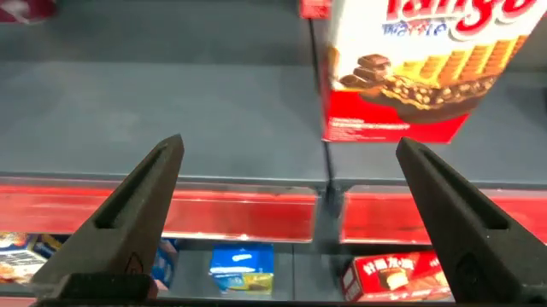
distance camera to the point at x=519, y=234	2.9 inches
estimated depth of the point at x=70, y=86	10.3 inches
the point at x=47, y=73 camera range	10.8 inches
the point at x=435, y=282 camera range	16.9 inches
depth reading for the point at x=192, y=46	11.8 inches
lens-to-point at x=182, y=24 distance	13.0 inches
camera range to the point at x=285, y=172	7.7 inches
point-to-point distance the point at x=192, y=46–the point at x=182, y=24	2.1 inches
